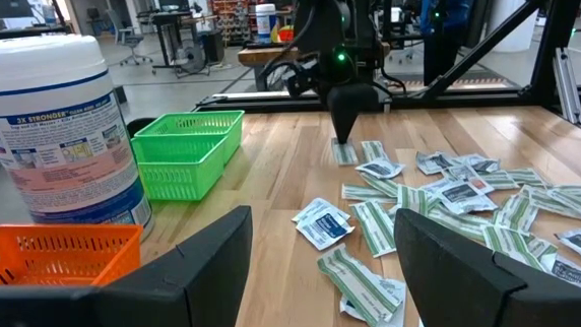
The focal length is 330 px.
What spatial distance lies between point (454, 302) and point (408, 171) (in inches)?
16.58

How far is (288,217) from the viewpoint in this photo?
0.394 m

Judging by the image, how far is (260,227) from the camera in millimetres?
379

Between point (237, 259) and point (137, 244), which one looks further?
point (137, 244)

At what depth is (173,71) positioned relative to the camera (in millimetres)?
4735

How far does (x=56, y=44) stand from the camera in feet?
0.892

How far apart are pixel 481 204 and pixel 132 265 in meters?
0.376

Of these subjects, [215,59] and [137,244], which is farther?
[215,59]

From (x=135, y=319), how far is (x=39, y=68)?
11.83 inches

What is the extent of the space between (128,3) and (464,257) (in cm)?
552.0

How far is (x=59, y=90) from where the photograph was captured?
0.275 meters

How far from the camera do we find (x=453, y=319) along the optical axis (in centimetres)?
7.3

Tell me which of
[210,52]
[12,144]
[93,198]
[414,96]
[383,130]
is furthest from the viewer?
[210,52]

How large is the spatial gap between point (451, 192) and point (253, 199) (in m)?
0.253

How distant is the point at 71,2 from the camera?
438.8 cm

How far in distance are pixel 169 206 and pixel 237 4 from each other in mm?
4503

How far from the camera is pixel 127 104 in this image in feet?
11.573

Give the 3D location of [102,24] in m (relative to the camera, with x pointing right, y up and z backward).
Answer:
(-2.607, 1.919, -4.634)

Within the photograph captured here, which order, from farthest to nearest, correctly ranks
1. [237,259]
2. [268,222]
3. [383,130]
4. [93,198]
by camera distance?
[383,130] → [268,222] → [93,198] → [237,259]

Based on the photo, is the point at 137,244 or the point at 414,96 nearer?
the point at 137,244

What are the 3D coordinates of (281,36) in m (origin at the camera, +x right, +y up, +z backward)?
(-0.051, 0.779, -2.028)

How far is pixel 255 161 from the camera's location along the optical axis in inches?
21.32

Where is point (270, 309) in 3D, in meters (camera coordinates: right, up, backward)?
(-0.017, -0.123, -0.276)
